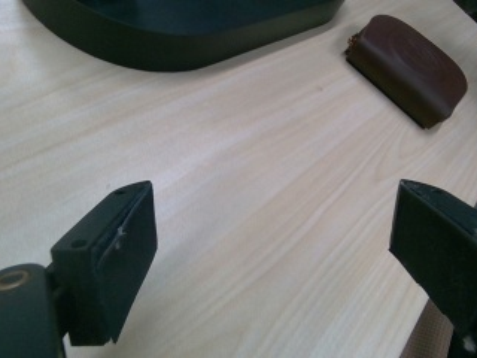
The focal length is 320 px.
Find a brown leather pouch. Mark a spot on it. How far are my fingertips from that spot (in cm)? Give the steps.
Where the fingertips would meet: pixel (272, 197), depth ≈ 11.2 cm
Brown leather pouch: pixel (407, 67), depth ≈ 26.6 cm
Ahead = object depth - fingertip depth = 26.6 - 11.2 = 15.4 cm
Right of the fingertips ≈ 12.7 cm
Down from the fingertips ≈ -9.8 cm
Total distance = √(ahead² + right² + down²) = √(15.4² + 12.7² + (-9.8)²) = 22.2 cm
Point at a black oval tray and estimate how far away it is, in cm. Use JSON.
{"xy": [181, 51], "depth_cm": 18.6}
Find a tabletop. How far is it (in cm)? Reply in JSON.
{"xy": [225, 172], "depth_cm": 18.1}
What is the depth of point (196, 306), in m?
0.141
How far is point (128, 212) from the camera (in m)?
0.080
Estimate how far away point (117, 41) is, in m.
0.172
